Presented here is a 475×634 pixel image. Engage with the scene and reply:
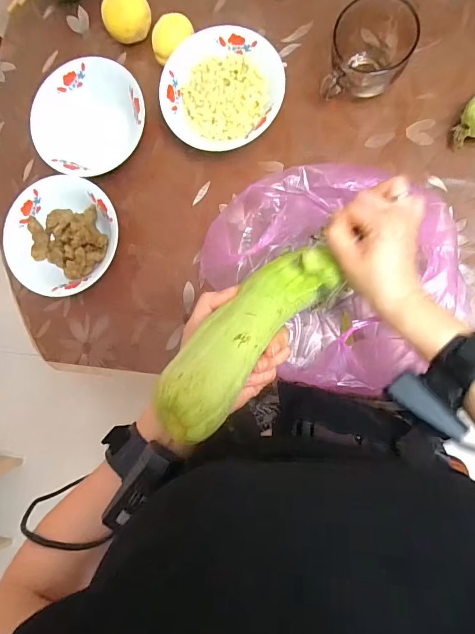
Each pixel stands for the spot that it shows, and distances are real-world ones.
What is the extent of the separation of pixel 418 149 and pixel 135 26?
0.452 metres

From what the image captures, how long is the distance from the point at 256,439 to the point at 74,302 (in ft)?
1.322

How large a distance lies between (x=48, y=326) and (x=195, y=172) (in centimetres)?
33.5

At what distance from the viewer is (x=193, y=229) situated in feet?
1.962

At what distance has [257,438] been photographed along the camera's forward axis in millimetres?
354

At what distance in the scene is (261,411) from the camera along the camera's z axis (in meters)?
0.421

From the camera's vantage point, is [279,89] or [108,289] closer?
[279,89]

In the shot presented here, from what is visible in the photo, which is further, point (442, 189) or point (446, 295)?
point (442, 189)

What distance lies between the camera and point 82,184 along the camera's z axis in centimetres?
56.7

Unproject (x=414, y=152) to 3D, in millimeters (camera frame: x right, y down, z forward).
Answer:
(251, -233, 554)

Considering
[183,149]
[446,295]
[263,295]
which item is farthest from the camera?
[183,149]

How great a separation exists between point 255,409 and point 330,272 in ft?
0.542

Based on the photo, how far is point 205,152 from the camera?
584 mm

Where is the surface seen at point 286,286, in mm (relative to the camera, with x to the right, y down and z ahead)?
(44, -27, 351)

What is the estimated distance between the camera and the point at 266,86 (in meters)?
0.542

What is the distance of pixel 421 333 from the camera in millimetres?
351

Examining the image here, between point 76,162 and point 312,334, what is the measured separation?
0.431 meters

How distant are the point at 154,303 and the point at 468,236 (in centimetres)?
46.1

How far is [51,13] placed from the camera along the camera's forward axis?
0.633 meters

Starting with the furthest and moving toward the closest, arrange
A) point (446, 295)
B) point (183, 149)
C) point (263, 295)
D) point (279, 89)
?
1. point (183, 149)
2. point (279, 89)
3. point (446, 295)
4. point (263, 295)

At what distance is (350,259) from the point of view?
36.8 centimetres

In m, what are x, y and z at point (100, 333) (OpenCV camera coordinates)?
(-0.213, 0.025, 0.610)

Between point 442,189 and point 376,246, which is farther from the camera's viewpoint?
point 442,189
